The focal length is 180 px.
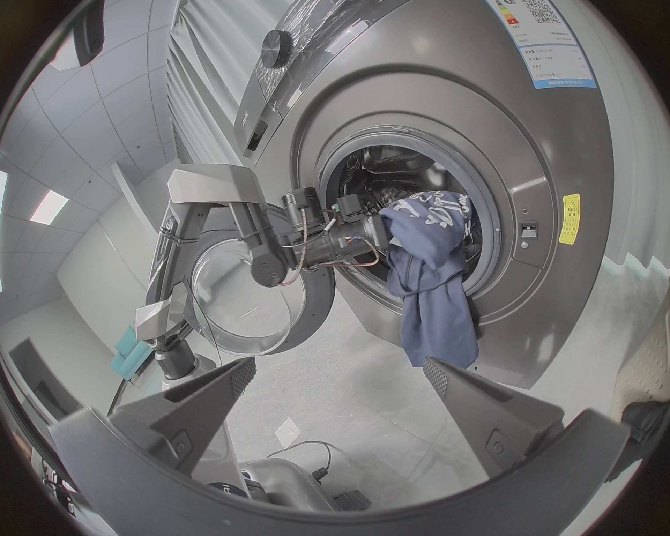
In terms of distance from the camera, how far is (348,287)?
530 millimetres

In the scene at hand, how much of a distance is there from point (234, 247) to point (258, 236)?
190mm

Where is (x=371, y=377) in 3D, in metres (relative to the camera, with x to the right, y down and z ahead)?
(0.127, 0.380, 0.564)

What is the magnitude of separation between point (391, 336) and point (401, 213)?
47.5 cm

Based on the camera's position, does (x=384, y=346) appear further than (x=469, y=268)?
Yes

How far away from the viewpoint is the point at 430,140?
0.500 ft

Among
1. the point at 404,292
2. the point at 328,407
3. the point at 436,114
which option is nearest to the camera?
the point at 436,114

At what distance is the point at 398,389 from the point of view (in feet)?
1.587

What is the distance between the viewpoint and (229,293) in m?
0.420

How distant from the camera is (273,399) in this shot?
66.6 centimetres

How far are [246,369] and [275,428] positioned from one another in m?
0.756

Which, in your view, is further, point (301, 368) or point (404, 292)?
point (301, 368)

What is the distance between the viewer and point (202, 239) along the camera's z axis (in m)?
0.355

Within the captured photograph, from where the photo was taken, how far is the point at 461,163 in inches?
5.79

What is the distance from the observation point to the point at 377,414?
1.475 feet

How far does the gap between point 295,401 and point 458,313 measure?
0.685 metres

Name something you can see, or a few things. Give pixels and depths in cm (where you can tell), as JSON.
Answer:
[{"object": "small white square", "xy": [287, 432], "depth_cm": 51.2}, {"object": "thin cable", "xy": [329, 456]}]

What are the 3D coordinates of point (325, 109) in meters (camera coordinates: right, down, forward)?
(-0.014, -0.216, 0.199)
